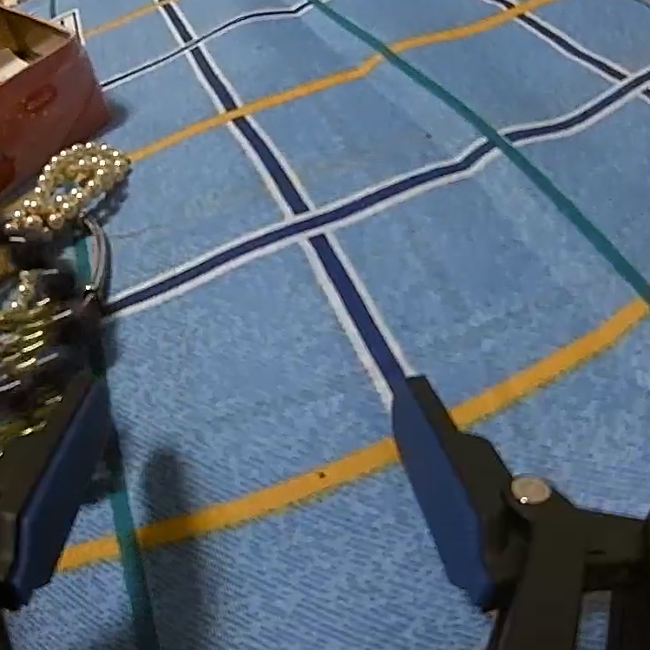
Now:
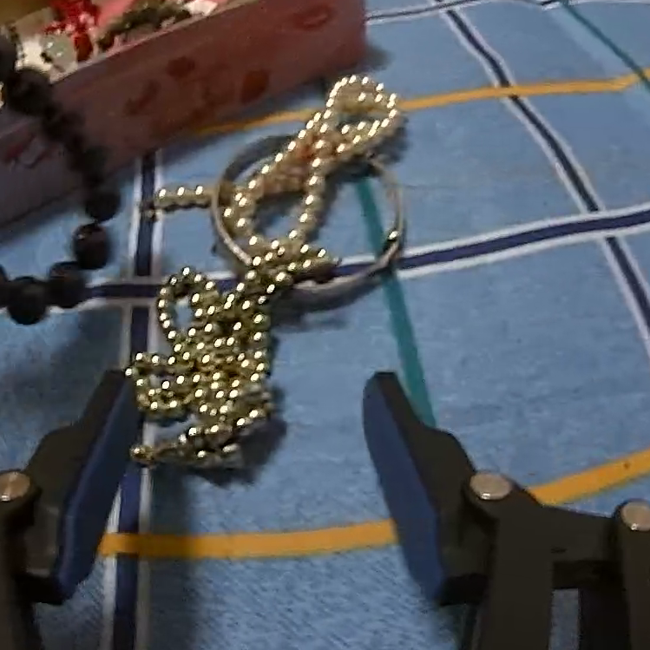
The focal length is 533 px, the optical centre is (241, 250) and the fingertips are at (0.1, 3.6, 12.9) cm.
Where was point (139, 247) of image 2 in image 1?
out of view
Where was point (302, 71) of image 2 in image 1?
[45, 149]
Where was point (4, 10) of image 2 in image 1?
out of view
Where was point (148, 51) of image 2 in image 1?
out of view
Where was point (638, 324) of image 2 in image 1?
[343, 321]
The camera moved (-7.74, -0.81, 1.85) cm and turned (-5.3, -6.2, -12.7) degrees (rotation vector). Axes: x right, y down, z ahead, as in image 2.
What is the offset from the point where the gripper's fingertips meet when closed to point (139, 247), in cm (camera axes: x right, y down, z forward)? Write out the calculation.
In image 1: out of view, so can't triangulate
Depth: about 17.8 cm
Right of the camera = (x - centre x) * depth / focal length = (139 - 241) * 17.8 / 533 = -3.4 cm
Down from the camera = (y - centre y) * depth / focal length = (247 - 250) * 17.8 / 533 = -0.1 cm
Offset = (right, down, depth) - fingertips = (-3.4, -0.1, 17.8) - (0.1, 3.6, 12.9) = (-3.5, -3.7, 4.9) cm
Between the fingers? no
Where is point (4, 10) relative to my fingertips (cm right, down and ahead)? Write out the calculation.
In image 1: out of view, so can't triangulate
Depth: about 26.9 cm
Right of the camera: about -14.0 cm
Down from the camera: about -14.2 cm
Offset = (right, down, depth) - fingertips = (-14.0, -14.2, 26.9) - (0.1, 3.6, 12.9) = (-14.1, -17.8, 14.0) cm
Between the fingers? no
